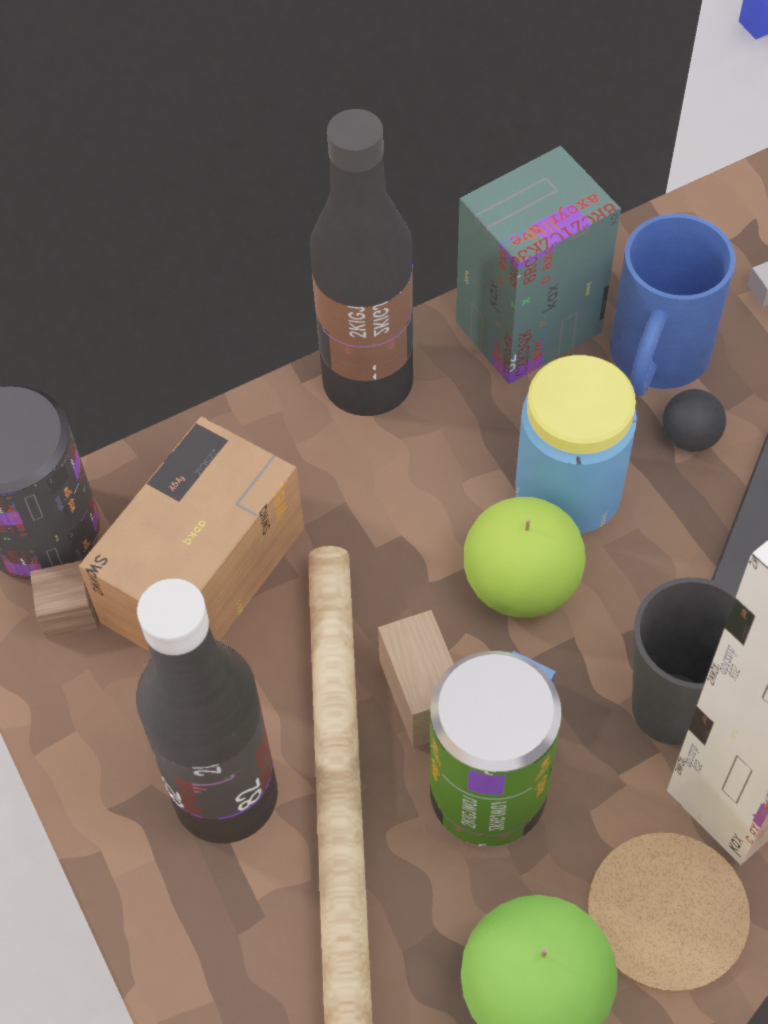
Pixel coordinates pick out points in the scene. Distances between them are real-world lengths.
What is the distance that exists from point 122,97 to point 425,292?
500mm

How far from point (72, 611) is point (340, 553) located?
16.2 centimetres

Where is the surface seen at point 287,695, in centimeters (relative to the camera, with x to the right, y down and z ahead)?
(-5.7, 10.8, 95.7)

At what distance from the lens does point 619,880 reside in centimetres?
89.2

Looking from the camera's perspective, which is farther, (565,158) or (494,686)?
(565,158)

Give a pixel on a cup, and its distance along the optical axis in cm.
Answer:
(679, 649), 93.2 cm

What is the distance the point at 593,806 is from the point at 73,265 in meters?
0.724

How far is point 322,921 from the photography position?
869 mm

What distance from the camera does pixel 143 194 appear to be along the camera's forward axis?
1375mm

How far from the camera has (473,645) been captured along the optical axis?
3.184 ft

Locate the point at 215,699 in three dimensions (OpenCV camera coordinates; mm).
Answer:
(-80, 90, 777)

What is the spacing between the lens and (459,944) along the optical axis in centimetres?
88.0

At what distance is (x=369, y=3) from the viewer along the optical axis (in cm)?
133.2

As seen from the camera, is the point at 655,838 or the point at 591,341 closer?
the point at 655,838

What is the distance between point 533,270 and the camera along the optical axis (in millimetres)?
974

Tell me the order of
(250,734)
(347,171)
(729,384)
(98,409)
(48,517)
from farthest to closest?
(98,409) > (729,384) > (48,517) > (347,171) > (250,734)

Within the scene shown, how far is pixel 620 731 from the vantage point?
3.086 ft

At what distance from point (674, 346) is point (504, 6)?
0.525 m
